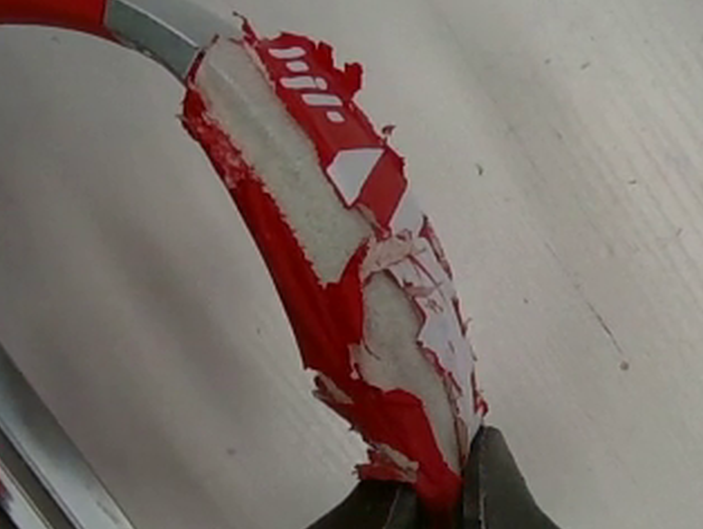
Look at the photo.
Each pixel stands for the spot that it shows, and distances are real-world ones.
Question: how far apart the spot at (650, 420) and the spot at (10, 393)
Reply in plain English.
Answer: Straight-line distance, the spot at (650, 420) to the spot at (10, 393): 196 millimeters.

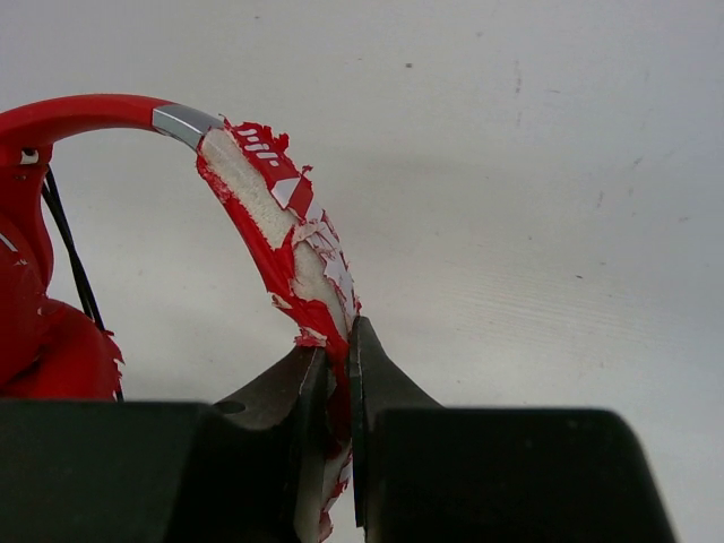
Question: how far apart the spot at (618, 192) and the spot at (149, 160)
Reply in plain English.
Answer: Straight-line distance, the spot at (618, 192) to the spot at (149, 160): 511 millimeters.

